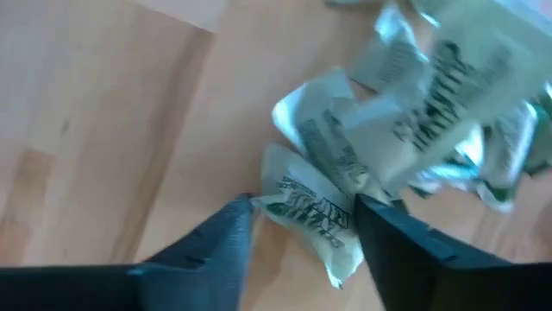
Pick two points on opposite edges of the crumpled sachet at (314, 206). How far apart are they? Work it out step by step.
Real size ~ 2.1 cm
Opposite edges: (291, 229), (336, 186)
Size in the image = sqrt((336 - 291)**2 + (229 - 186)**2) = 62 px
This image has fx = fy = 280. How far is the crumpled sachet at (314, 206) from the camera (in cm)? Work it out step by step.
Distance = focal length * real size / size in the image = 280 * 2.1 / 62 = 9.5 cm
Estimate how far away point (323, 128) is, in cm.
9.3
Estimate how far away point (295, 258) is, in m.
0.104
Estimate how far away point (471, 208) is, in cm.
10.2
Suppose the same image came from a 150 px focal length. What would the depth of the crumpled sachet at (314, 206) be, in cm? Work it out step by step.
Distance = focal length * real size / size in the image = 150 * 2.1 / 62 = 5.1 cm
